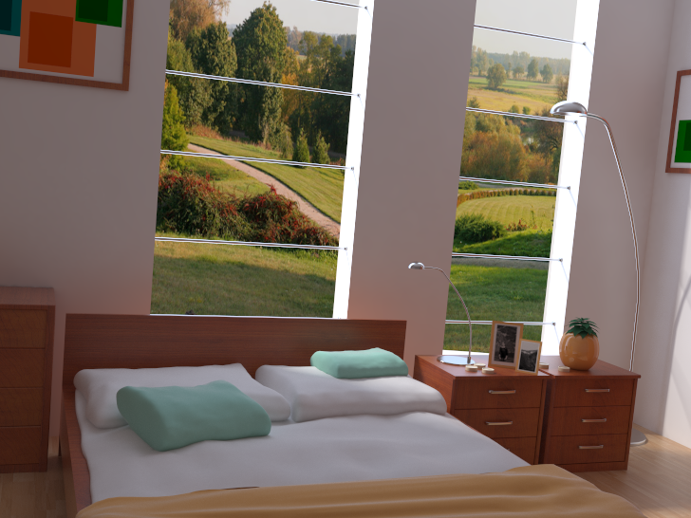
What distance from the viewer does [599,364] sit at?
3.77m

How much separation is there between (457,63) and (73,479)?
2.55m

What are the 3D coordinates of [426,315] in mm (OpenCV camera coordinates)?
(389, 271, 4031)

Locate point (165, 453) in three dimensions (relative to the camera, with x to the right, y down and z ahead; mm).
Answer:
(-526, 568, 2474)

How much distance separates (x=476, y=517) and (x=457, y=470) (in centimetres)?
43

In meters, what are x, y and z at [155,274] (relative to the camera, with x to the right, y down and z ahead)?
(-1.27, 0.10, 5.63)

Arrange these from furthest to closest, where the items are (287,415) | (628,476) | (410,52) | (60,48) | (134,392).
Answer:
(410,52) > (628,476) > (60,48) > (287,415) > (134,392)

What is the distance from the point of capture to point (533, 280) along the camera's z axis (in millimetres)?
6154

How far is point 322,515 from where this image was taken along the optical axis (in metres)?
2.08

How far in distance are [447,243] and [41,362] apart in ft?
6.27

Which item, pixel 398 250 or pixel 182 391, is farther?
pixel 398 250

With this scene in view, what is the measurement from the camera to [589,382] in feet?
11.7

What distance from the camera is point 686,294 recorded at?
163 inches

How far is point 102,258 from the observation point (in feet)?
11.4

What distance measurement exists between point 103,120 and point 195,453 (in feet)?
5.12

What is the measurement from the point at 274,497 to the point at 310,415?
0.81 m

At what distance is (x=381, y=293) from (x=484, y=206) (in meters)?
2.38

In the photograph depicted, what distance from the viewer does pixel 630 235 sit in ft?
14.4

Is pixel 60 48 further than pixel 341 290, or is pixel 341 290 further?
pixel 341 290

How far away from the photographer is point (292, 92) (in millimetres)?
5794

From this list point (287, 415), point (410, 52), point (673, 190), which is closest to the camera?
point (287, 415)

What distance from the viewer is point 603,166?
428 centimetres

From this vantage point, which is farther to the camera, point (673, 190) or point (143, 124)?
point (673, 190)
